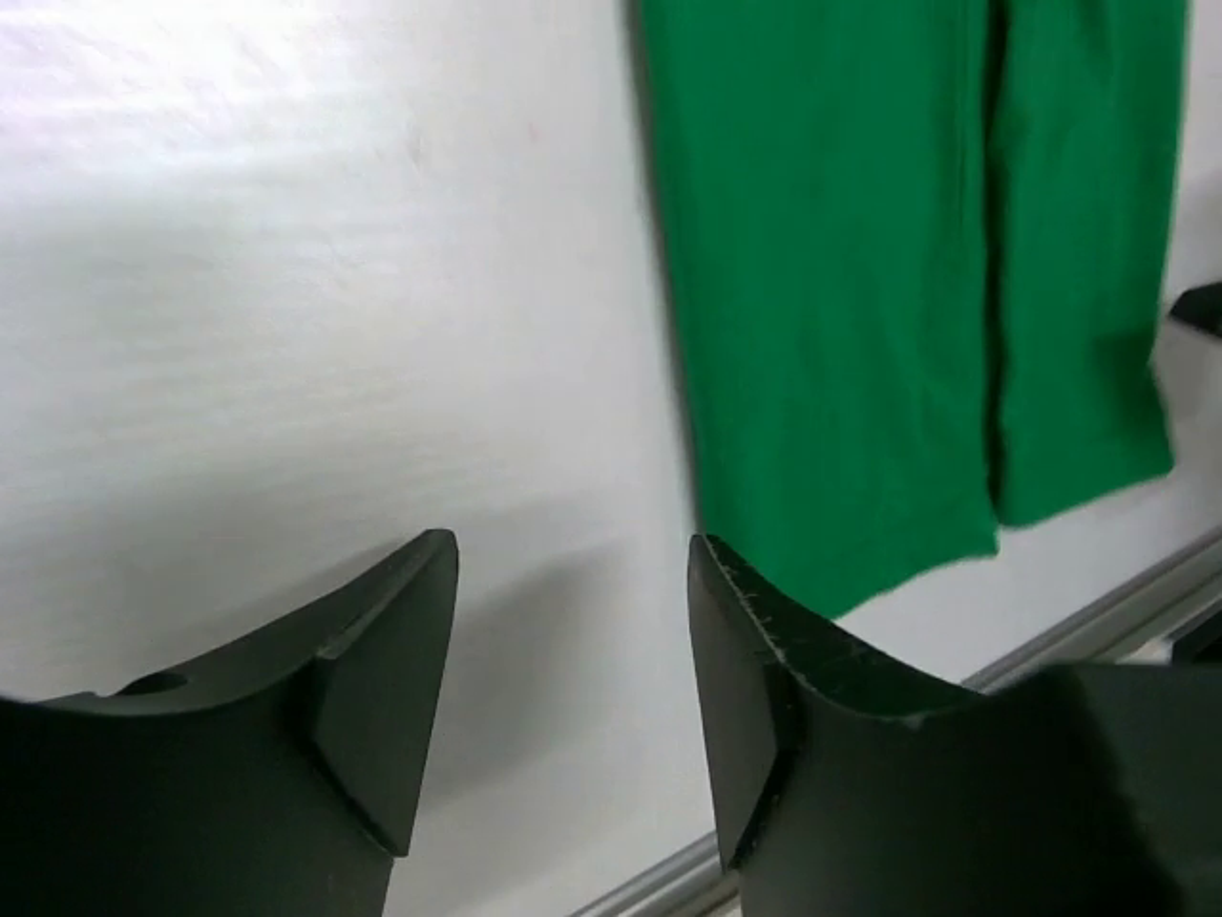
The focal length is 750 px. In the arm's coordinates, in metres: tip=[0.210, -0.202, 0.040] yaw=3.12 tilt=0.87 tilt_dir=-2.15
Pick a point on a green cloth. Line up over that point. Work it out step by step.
Green cloth: at (913, 191)
Going straight down, the gripper lands at: (505, 518)
Error right in the image ~ 0.129 m
Error up in the image ~ 0.083 m
Image right, in the arm's axes = (cos(yaw), sin(yaw)) = (cos(3.12), sin(3.12)) = (-1.000, 0.022)
Image up, in the arm's axes = (-sin(yaw), cos(yaw)) = (-0.022, -1.000)
Move = error right * image right + error up * image up = 0.129 * (-1.000, 0.022) + 0.083 * (-0.022, -1.000) = (-0.131, -0.080) m
Goal = tip + move = (0.210, -0.202) + (-0.131, -0.080) = (0.079, -0.282) m
Length of the move = sqrt((-0.131)**2 + (-0.080)**2) = 0.153 m
Lined up before moving (within 0.02 m)? 0.153 >= 0.02, so no
